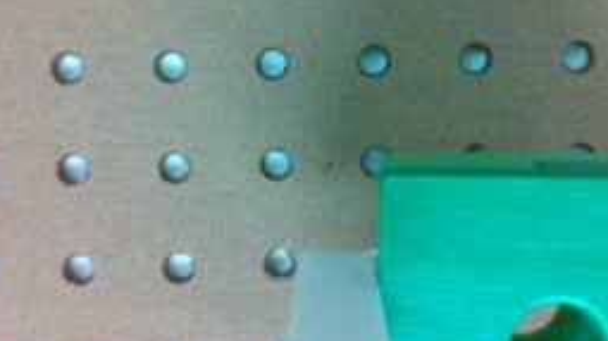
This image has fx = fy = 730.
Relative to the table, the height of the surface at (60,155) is 0.0 in.
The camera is 7.1 in above the table.
